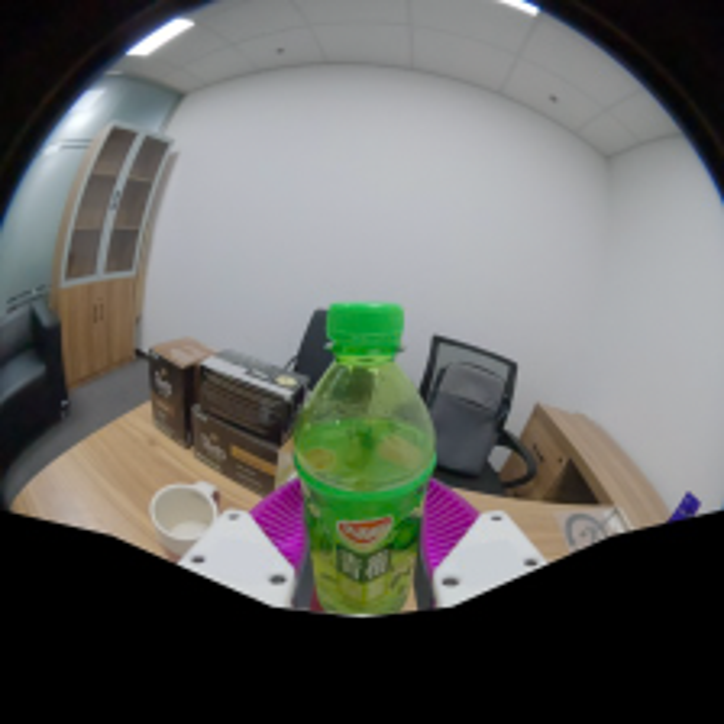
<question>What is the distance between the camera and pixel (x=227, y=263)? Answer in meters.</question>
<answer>1.54m</answer>
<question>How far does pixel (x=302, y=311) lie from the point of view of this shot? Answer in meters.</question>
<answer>1.55m</answer>
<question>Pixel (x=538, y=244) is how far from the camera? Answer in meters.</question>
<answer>1.24m</answer>
